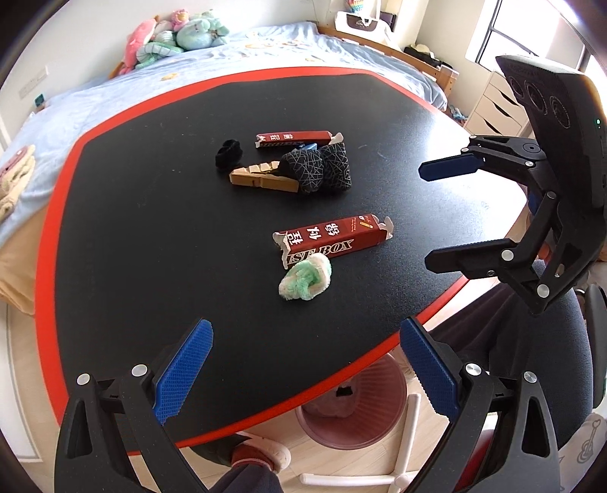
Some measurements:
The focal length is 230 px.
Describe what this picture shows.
A robot's gripper jaws are in front of a black table with a red edge that holds cartons, rolled-up fabric items and other small things, with another robot arm on the right and a bed behind.
Estimate the true distance between the pink bin located at (357, 412) and the torn-open red carton located at (334, 239).
505 millimeters
I'd like to know the width of the torn-open red carton located at (334, 239).
26 millimeters
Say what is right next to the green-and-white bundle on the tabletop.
A red carton with white lettering is right next to the green-and-white bundle.
Which is closest to the camera between the torn-open red carton located at (334, 239) and the object located at (262, 178)?
the torn-open red carton
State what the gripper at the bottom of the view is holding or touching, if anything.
The gripper is open and isn't holding anything.
